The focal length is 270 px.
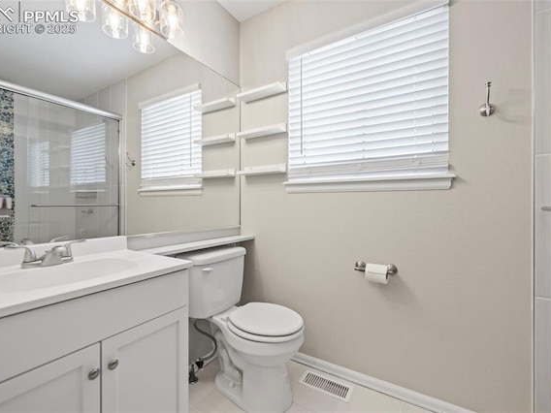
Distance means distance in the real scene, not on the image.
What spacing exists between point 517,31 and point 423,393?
181 centimetres

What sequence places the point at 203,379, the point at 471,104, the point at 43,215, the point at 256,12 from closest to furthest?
the point at 43,215, the point at 471,104, the point at 203,379, the point at 256,12

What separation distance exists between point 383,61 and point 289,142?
2.35ft

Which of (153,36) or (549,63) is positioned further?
(153,36)

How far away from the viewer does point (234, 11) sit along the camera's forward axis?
2.01 meters

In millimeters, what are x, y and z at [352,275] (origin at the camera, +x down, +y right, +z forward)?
(419, 465, 1655)

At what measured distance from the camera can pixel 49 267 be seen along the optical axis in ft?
3.31

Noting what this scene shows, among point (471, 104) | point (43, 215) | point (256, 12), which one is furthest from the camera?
point (256, 12)

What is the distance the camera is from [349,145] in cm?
166

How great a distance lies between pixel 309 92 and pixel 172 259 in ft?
4.42

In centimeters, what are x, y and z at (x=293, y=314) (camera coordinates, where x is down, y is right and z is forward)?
(61, 10, 155)

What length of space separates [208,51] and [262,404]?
220 cm

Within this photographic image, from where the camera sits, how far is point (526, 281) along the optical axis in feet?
4.08

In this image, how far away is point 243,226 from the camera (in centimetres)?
211

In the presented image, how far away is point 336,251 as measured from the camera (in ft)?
5.60

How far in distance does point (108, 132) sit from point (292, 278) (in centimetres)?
140

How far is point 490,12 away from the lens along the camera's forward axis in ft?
4.22

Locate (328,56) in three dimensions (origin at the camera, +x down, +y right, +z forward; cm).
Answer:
(-95, 33, 172)

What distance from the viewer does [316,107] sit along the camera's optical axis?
1.77 m

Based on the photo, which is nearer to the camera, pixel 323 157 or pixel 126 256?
pixel 126 256

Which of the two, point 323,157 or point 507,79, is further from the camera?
point 323,157

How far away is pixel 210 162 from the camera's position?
77.4 inches

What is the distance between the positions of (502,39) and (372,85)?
576 mm
